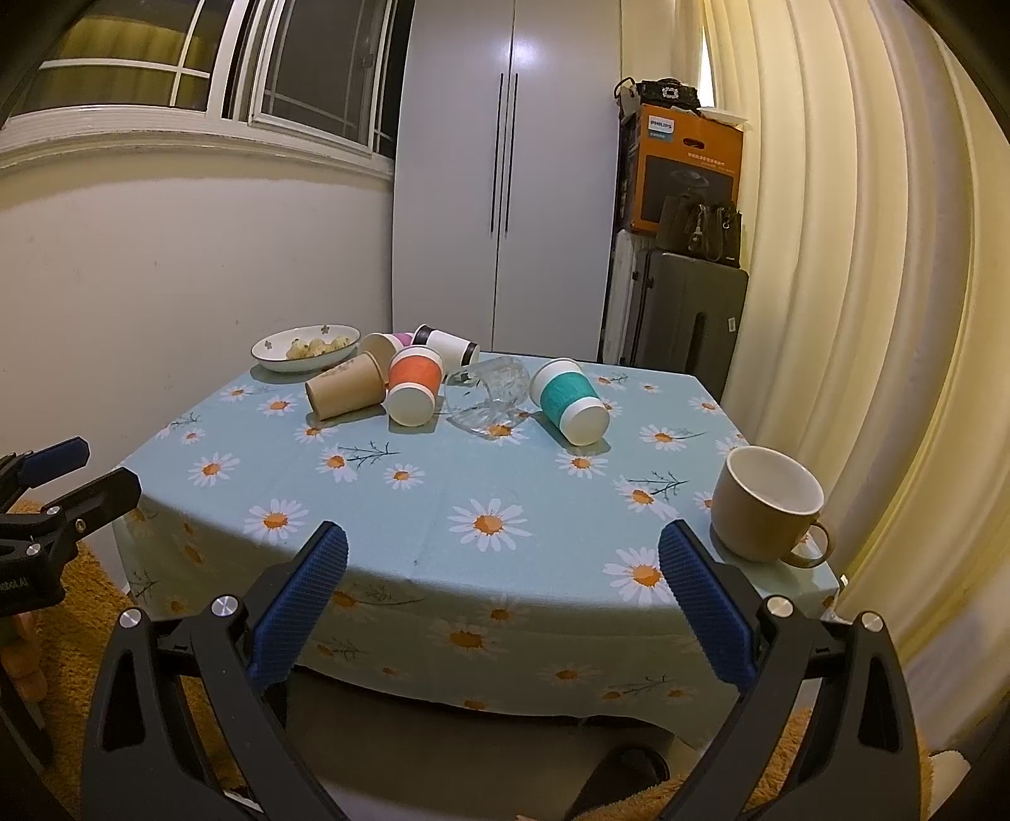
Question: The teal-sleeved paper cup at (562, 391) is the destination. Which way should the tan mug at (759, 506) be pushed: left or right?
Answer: Left

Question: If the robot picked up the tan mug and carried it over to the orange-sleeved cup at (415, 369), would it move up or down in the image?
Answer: Up

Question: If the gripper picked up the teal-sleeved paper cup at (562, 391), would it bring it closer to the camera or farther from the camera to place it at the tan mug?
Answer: Closer

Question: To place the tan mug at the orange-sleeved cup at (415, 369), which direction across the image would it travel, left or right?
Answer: Left

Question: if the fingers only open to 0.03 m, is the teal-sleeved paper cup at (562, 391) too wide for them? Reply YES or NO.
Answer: YES

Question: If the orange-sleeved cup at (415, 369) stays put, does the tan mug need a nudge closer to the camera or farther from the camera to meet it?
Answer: Farther

